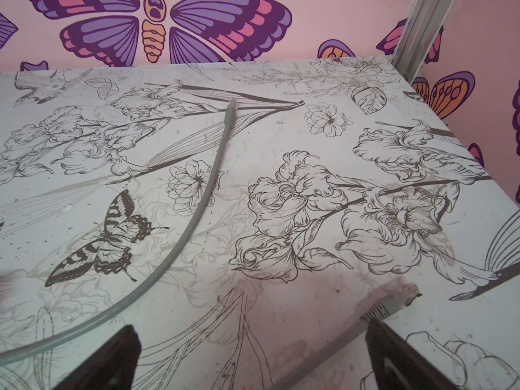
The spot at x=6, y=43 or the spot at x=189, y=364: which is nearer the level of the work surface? The spot at x=189, y=364.
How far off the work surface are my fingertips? Roughly 2.6 inches.
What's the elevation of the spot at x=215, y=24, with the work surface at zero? Roughly 1.7 inches.
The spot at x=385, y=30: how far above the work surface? Roughly 1.2 inches.
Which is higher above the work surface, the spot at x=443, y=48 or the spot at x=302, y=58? The spot at x=443, y=48.
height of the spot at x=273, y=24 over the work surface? Roughly 1.6 inches.
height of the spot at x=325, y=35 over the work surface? Roughly 1.1 inches.
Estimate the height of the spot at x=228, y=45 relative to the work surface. Roughly 0.7 inches.
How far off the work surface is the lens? Roughly 6.8 inches.
